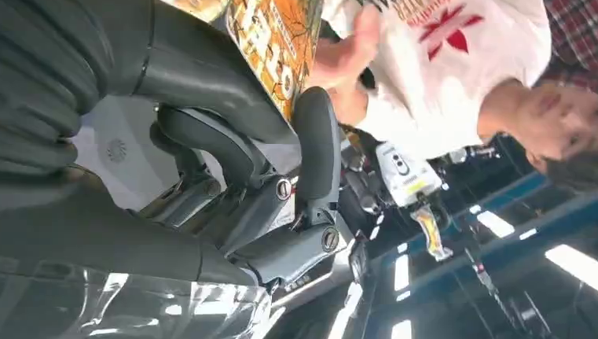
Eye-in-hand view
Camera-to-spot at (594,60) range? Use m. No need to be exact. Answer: about 1.7 meters
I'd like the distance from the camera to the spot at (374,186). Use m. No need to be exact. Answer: about 2.1 meters
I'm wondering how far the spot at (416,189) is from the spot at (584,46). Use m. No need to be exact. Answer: about 1.2 meters
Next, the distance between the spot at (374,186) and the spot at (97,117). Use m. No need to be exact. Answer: about 1.5 meters
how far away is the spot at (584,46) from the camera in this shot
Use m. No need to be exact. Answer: about 1.7 meters
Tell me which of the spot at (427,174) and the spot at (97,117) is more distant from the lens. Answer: the spot at (427,174)
